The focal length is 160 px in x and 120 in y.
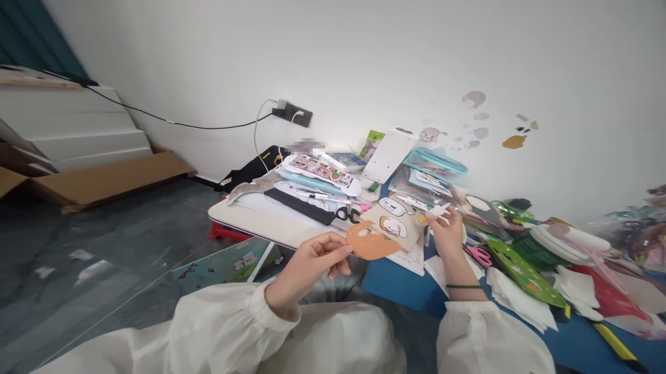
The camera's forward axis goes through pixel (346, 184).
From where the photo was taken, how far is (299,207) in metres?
0.35

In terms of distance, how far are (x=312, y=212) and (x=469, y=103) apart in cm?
68.7

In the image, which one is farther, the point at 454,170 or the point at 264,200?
the point at 454,170

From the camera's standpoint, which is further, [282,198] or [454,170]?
[454,170]

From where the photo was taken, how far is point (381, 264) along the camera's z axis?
304 mm

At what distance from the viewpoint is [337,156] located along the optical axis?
51.6 cm

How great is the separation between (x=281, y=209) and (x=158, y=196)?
56.90 inches

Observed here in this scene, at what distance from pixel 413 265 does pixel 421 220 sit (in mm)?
136

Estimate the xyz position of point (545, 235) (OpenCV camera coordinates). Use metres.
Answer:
(0.506, 0.174, 0.420)

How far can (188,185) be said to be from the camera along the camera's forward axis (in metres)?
1.24

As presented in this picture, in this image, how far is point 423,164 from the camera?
2.018 ft

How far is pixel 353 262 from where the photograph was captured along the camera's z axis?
1.518 feet

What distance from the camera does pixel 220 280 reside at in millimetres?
755

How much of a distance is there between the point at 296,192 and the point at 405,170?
427mm

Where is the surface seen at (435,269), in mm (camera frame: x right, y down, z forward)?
(176, 226, 329)

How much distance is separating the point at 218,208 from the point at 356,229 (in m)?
0.26

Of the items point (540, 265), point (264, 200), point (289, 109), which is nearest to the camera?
point (264, 200)

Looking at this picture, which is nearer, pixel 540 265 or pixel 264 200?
pixel 264 200

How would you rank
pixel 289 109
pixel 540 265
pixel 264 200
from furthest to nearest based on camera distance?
pixel 289 109 → pixel 540 265 → pixel 264 200

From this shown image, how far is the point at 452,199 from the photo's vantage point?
0.53m

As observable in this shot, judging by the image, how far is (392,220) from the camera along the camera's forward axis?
1.278ft

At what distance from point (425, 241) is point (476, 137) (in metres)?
0.56

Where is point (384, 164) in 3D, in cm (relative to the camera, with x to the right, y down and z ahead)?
(12.1, -8.7, 54.5)
